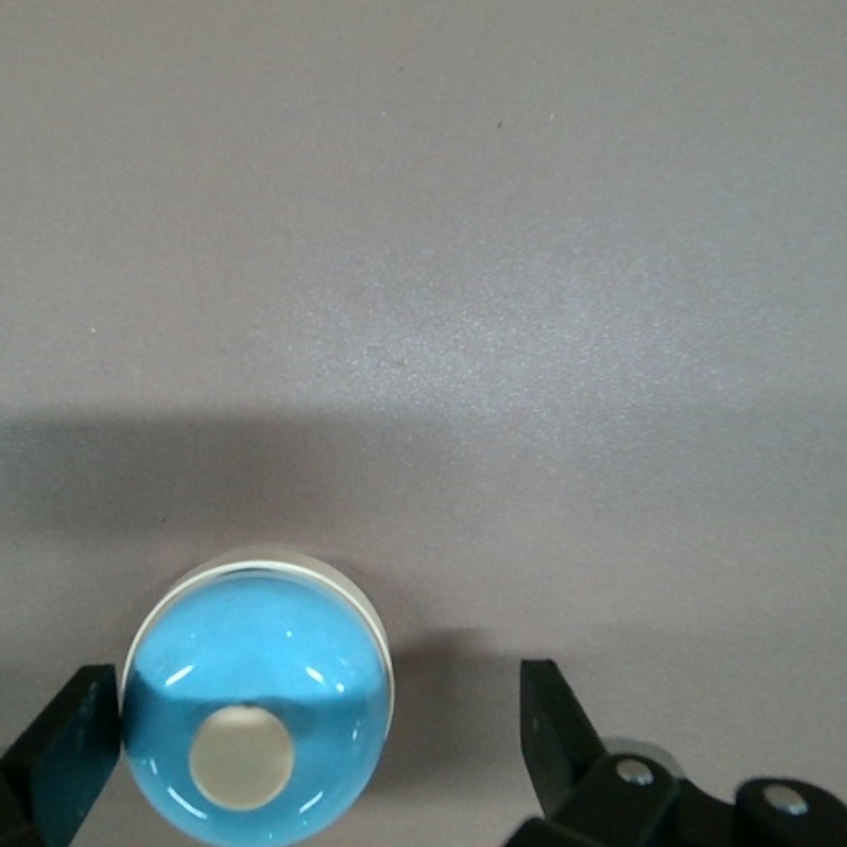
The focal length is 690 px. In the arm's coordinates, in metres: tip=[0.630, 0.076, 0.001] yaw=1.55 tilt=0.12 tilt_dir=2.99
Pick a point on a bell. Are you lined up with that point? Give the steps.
Bell: pixel (258, 713)
Spot straight below the gripper: (319, 674)
Error right in the picture ≈ -0.010 m
Error up in the picture ≈ 0.005 m, ignoring height (the point only appears below the landing spot because of the viewpoint)
Picture right, in the arm's axes = (cos(yaw), sin(yaw)) = (cos(1.55), sin(1.55)) = (0.021, 1.000)
Picture up, in the arm's axes = (-sin(yaw), cos(yaw)) = (-1.000, 0.021)
Move = error right × picture right + error up × picture up = -0.010 × (0.021, 1.000) + 0.005 × (-1.000, 0.021) = (-0.005, -0.010) m
Goal = tip + move = (0.630, 0.076) + (-0.005, -0.010) = (0.625, 0.066) m
Length of the move = √((-0.005)² + (-0.010)²) = 0.011 m
Lined up (within 0.02 m)? 0.011 < 0.02, so yes
